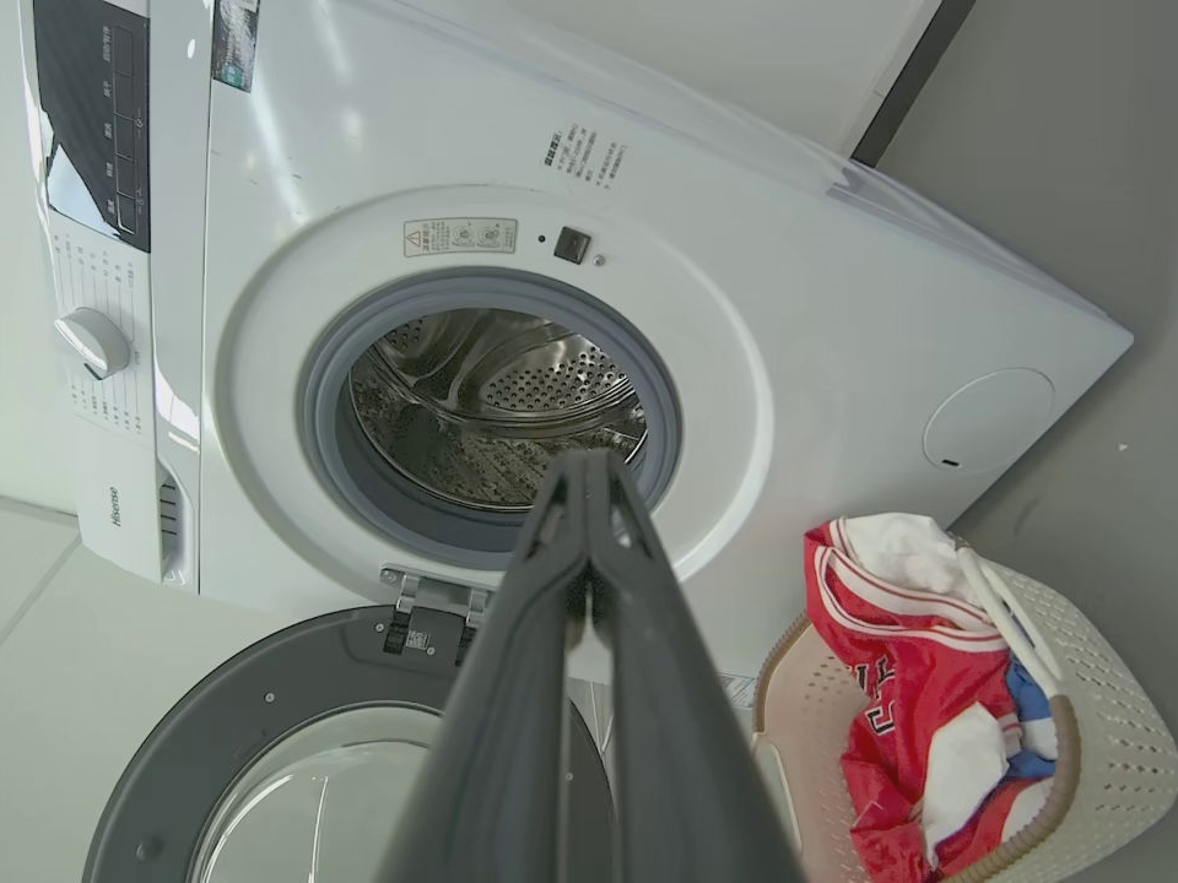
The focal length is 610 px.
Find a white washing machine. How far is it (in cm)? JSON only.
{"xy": [439, 255], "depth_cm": 44.4}
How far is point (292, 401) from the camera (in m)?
0.52
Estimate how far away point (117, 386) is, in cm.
49.6
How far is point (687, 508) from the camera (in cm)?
59.6
